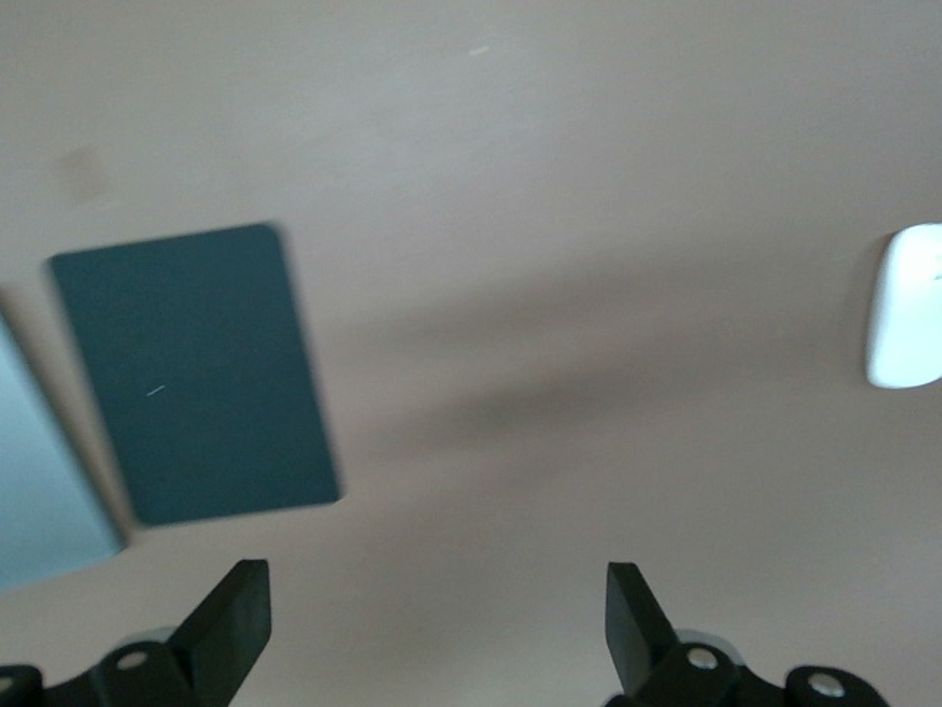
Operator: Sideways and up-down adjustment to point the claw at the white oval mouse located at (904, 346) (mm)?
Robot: 311 mm right, then 51 mm up
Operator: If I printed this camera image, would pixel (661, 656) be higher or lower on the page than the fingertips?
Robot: Lower
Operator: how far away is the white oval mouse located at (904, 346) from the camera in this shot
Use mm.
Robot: Approx. 396 mm
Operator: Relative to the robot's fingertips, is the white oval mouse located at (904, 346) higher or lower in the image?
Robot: Higher
